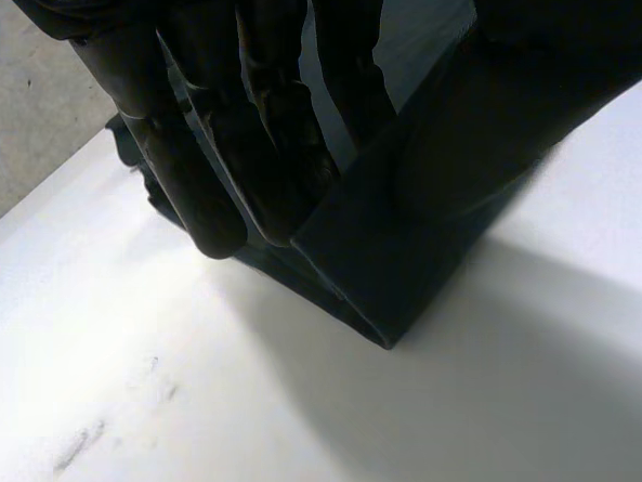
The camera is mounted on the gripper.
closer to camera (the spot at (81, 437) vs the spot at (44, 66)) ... the spot at (81, 437)
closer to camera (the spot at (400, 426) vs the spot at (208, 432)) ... the spot at (400, 426)
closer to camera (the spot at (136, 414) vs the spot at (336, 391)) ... the spot at (336, 391)
